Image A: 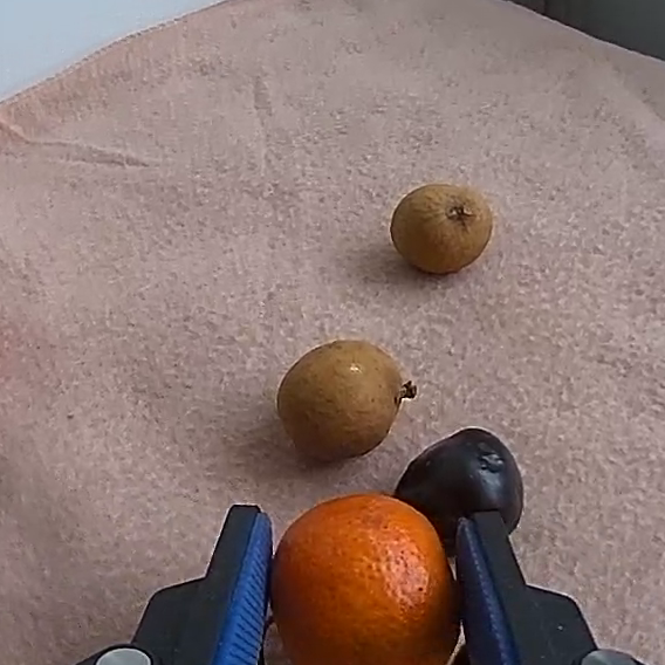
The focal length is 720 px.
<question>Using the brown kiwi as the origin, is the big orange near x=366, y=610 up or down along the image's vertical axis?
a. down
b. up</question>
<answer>a</answer>
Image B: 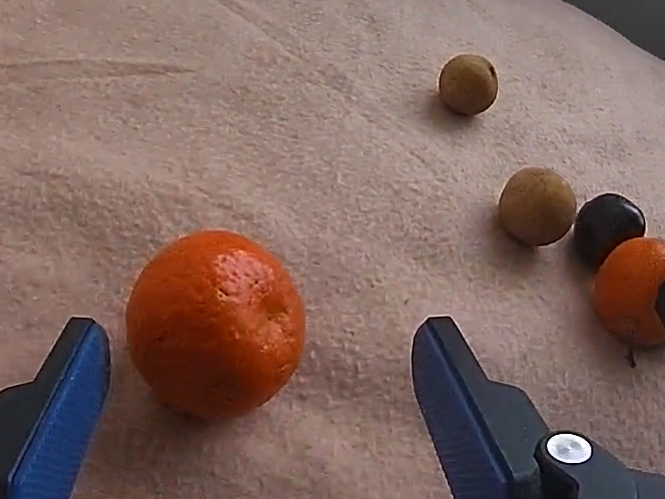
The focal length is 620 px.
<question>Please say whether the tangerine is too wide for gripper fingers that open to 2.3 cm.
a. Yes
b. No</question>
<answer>a</answer>
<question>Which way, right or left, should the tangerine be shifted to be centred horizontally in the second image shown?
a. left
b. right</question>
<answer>b</answer>
